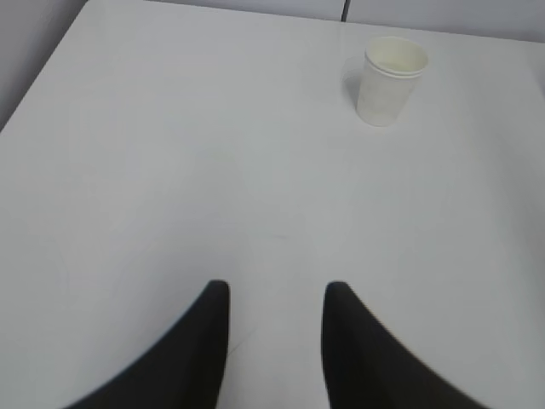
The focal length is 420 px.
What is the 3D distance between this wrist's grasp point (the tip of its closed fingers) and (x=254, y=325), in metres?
0.242

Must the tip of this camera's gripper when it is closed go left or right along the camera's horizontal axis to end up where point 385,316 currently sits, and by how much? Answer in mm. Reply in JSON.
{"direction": "right", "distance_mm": 95}

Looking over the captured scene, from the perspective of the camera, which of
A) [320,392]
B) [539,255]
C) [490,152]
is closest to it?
[320,392]

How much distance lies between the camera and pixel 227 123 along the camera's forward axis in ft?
1.644

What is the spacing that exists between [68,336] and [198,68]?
1.210 feet

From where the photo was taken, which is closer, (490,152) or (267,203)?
(267,203)

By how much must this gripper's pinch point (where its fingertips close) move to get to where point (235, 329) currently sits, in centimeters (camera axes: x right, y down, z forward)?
(-3.3, 8.2, 22.4)

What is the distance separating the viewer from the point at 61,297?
35.0 centimetres

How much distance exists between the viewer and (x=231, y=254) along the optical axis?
0.389 metres

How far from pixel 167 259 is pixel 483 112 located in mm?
441

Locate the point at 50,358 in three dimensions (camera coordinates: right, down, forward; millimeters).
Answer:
(-168, 127, 319)

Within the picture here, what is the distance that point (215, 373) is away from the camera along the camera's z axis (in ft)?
0.318

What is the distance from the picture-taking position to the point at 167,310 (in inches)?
13.78

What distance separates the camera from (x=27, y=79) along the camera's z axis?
21.45 inches

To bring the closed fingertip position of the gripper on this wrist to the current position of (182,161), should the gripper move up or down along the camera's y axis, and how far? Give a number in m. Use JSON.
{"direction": "up", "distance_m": 0.064}

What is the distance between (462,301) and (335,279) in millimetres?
114

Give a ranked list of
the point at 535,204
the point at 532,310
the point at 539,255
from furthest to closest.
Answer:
the point at 535,204 > the point at 539,255 > the point at 532,310

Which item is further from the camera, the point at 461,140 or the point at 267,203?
the point at 461,140

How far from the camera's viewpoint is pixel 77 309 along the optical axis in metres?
0.345

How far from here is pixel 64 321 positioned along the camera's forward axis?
338 millimetres

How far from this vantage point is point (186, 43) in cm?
59.9

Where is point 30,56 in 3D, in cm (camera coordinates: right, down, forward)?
(-31.4, -17.3, 54.8)

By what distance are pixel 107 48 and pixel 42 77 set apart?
95 millimetres

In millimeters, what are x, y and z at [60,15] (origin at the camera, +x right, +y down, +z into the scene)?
(-308, -254, 615)

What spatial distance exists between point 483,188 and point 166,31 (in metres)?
0.475

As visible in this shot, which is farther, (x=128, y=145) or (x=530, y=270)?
(x=128, y=145)

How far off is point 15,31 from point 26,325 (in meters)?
0.370
